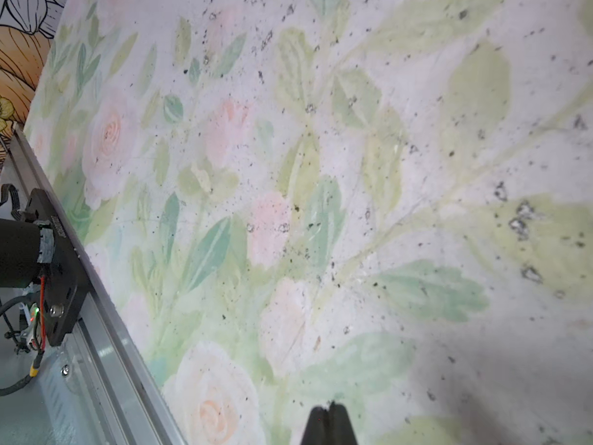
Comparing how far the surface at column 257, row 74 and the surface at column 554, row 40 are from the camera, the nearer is the surface at column 554, row 40.
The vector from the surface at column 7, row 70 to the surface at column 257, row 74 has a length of 20.9in.
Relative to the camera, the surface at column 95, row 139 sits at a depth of 14.2in.
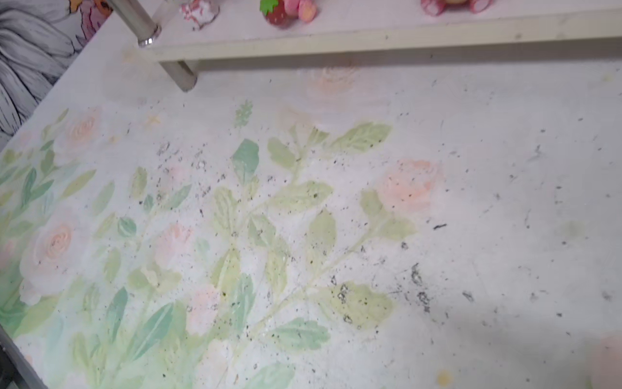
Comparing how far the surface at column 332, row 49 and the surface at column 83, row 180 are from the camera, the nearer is the surface at column 332, row 49.
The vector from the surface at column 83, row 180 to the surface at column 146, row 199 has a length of 5.0in.
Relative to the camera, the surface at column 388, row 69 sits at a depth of 12.5in.
